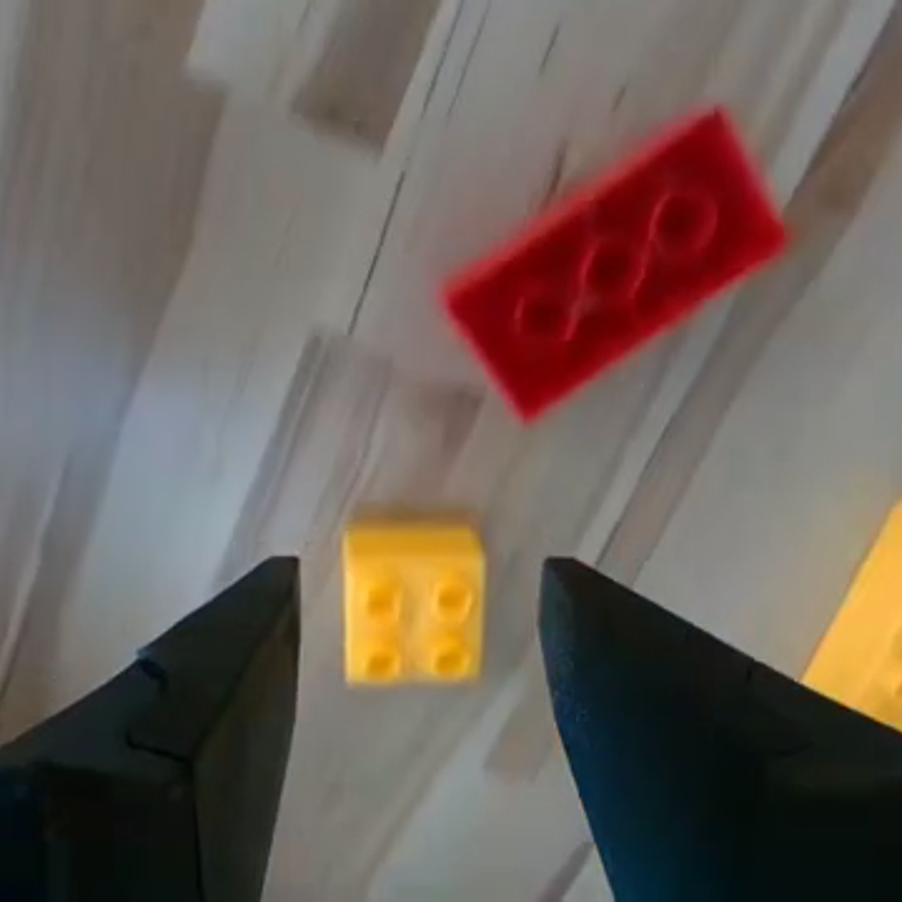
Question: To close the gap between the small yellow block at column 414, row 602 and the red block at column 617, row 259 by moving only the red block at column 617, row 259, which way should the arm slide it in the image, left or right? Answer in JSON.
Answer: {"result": "left"}

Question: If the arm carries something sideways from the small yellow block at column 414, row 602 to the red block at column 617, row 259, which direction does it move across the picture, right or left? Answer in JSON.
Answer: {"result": "right"}

